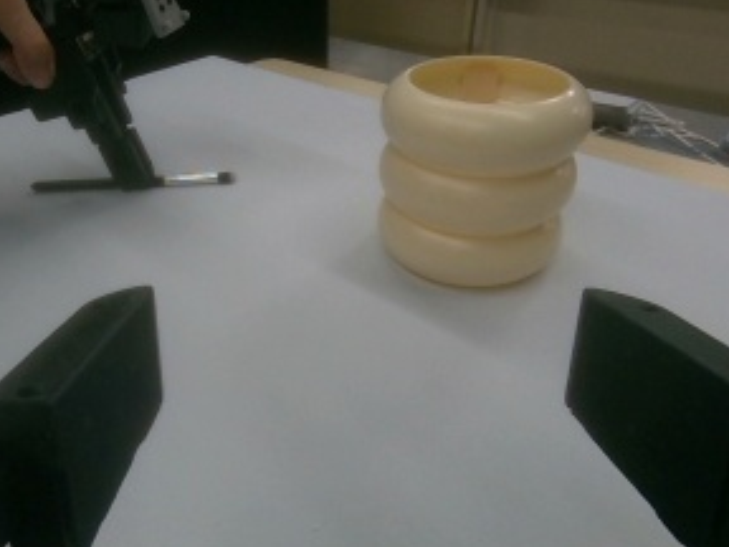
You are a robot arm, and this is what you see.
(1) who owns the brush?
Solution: i can't tell who owns it just from the photo.
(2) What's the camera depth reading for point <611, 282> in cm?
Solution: approx. 31.4 cm
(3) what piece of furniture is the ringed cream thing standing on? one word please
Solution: table
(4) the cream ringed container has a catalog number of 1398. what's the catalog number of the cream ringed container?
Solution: it's 1398
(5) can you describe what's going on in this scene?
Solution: a cream-colored container with three rounded rings stands on a pale tabletop, between two dark gripper fingers in the foreground. over on the left, another dark gripper is at a thin brush lying on the table, and part of a hand shows near it. there are some cables and a tan surface in the background.
